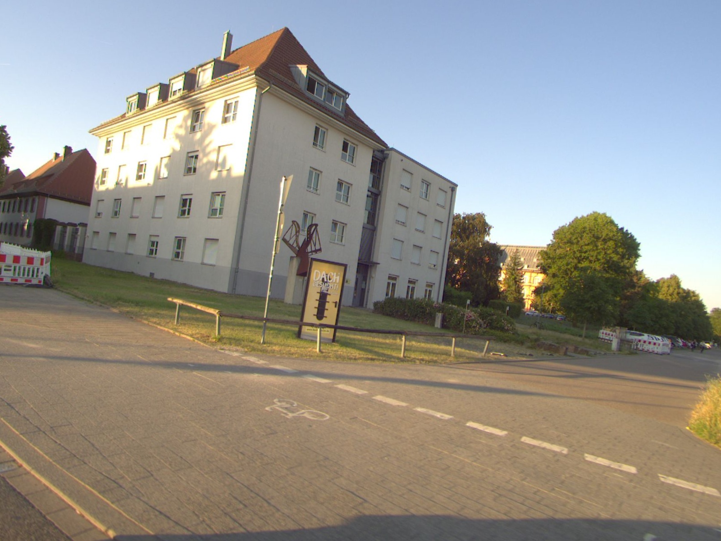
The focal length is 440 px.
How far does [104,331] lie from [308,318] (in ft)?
15.7

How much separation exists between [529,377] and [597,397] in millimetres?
1823

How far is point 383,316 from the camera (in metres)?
28.7

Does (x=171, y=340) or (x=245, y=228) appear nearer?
(x=171, y=340)

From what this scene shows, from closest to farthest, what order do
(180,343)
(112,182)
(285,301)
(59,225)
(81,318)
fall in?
(180,343) → (81,318) → (285,301) → (112,182) → (59,225)

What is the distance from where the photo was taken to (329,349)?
10.6 m

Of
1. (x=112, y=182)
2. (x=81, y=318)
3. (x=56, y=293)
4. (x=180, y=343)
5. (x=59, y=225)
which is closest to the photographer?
(x=180, y=343)

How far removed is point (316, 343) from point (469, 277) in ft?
205

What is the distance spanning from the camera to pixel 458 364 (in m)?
12.2

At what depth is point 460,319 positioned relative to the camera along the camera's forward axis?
25359mm

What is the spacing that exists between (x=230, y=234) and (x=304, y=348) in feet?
52.9

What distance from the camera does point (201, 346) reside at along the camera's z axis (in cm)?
867

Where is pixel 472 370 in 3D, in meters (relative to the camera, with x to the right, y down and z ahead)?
(2.87, 2.47, 11.47)

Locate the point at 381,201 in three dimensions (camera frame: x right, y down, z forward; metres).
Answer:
(1.57, -5.10, 34.64)

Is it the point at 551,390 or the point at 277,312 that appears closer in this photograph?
the point at 551,390

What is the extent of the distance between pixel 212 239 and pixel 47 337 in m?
18.8

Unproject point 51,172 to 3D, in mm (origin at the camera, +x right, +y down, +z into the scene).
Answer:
(-41686, -12660, 58235)

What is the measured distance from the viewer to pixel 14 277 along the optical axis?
1588 centimetres

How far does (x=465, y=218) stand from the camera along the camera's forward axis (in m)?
76.2

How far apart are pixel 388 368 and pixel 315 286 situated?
3209mm

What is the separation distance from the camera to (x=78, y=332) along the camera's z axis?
325 inches

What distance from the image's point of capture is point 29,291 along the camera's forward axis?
45.4ft

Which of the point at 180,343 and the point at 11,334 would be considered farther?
the point at 180,343
